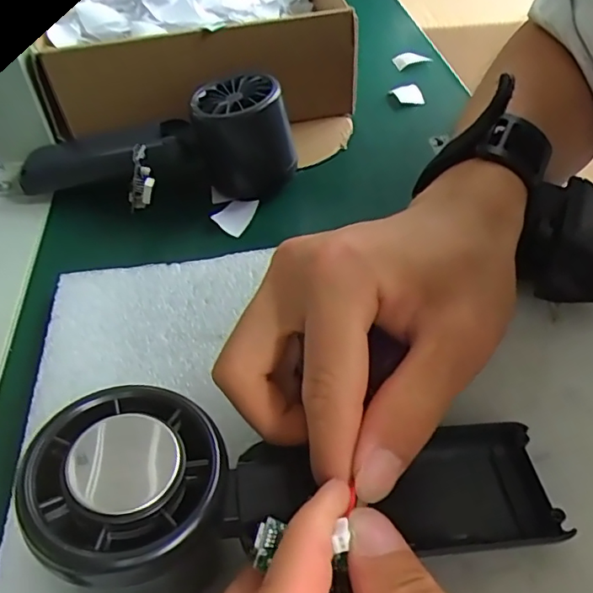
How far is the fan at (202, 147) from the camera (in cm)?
32.3
